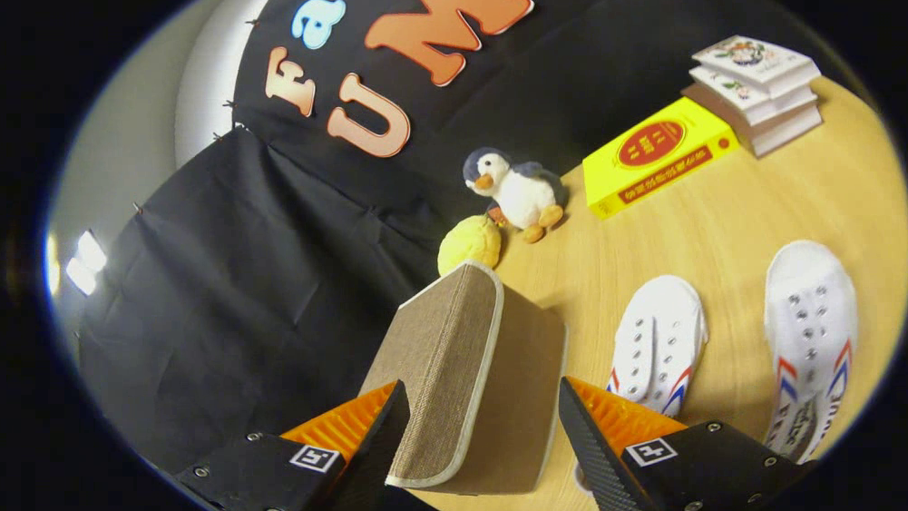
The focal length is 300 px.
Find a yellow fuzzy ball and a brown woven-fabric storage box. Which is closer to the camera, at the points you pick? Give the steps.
Yellow fuzzy ball: pixel (473, 240), depth ≈ 63.9 cm
Brown woven-fabric storage box: pixel (473, 349), depth ≈ 27.2 cm
Comparison: 27.2 < 63.9
Closer to the camera: brown woven-fabric storage box
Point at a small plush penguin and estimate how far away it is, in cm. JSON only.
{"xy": [525, 189], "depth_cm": 55.6}
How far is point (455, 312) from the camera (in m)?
0.284
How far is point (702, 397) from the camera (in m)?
0.172
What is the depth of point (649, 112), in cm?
53.4
